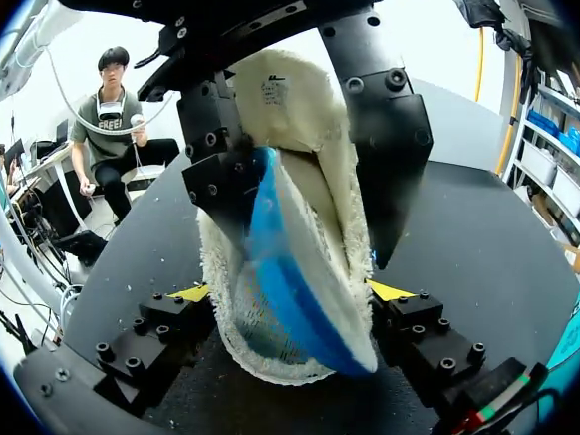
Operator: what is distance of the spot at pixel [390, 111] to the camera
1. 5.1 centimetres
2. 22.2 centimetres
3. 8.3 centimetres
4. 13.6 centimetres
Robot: 1
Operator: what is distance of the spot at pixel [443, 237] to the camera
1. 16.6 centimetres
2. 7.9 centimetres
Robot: 1
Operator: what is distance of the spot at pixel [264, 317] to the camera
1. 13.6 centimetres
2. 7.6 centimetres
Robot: 2
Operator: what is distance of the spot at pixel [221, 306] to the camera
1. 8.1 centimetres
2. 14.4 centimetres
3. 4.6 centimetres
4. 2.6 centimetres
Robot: 1
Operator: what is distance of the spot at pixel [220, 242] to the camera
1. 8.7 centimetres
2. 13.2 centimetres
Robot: 1
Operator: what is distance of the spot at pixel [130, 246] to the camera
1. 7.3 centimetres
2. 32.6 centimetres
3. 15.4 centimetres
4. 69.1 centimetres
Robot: 3
